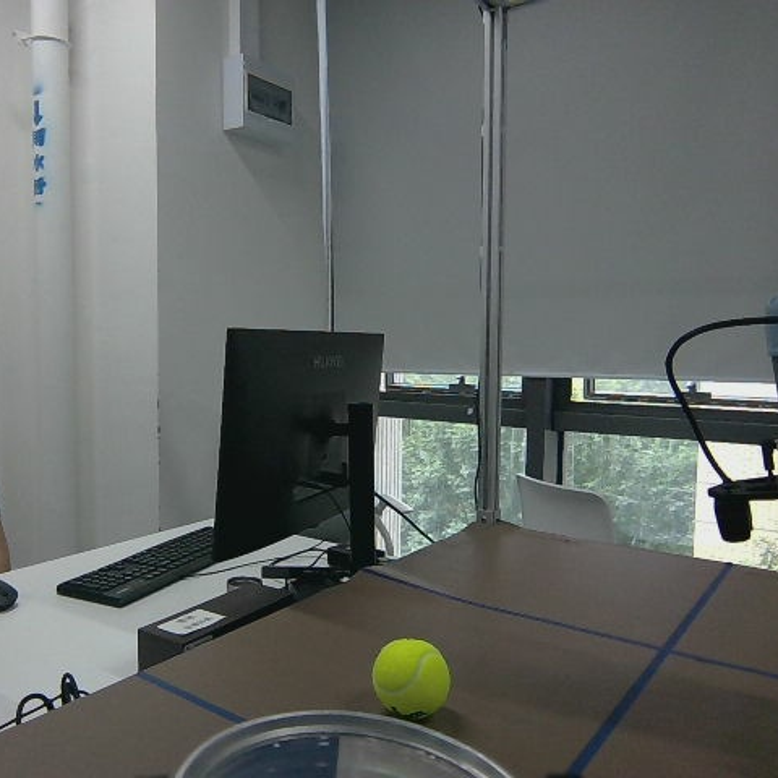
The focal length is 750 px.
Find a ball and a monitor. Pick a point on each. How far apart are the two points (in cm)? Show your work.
Ball: pixel (409, 671), depth ≈ 64.4 cm
Monitor: pixel (294, 381), depth ≈ 113.4 cm
Gap across the image ≈ 27.6 cm
Depth gap = 113.4 - 64.4 = 49.0 cm
Straight-line distance = √(gap across the image² + depth gap²) = √(27.6² + 49.0²) = 56.2 cm
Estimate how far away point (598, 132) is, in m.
2.407
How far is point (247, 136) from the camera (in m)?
2.657
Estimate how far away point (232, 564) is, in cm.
141.5
